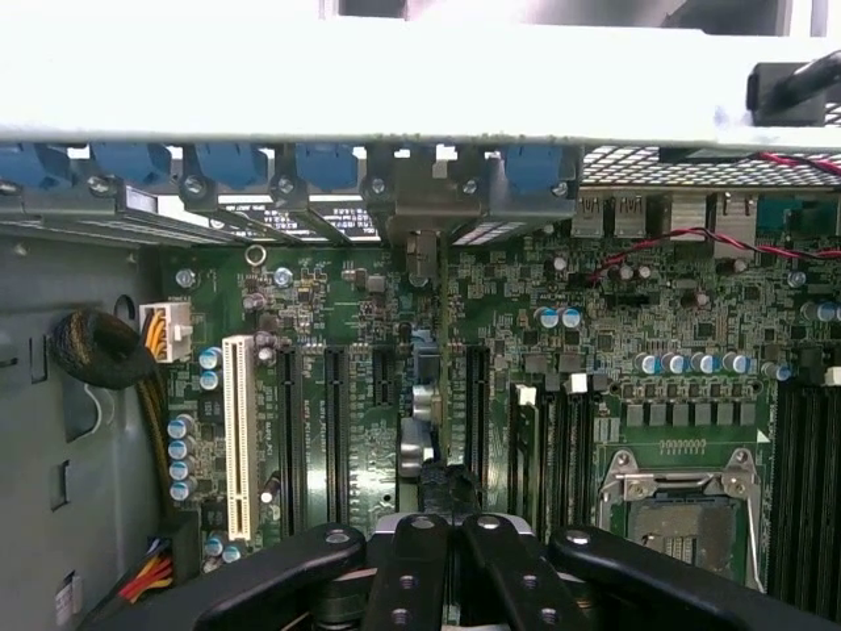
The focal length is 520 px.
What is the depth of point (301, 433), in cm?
22.8
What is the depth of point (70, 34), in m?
0.071
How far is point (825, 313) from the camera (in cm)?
22.6
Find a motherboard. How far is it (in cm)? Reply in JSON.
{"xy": [602, 395], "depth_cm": 21.9}
